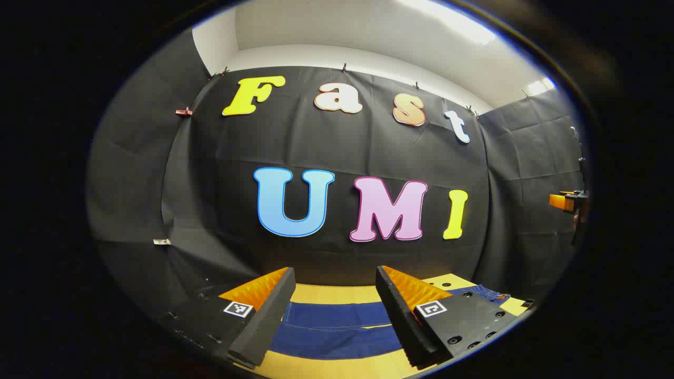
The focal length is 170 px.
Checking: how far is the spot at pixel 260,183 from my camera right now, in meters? approx. 0.660 m
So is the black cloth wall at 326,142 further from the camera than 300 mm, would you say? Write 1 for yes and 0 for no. 1
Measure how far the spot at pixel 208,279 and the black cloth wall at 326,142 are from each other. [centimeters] approx. 95.7 cm
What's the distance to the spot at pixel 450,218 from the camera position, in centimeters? approx. 75.7 cm
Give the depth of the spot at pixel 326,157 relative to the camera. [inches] approx. 27.7 in
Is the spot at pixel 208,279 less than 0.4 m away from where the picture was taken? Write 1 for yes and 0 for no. 0
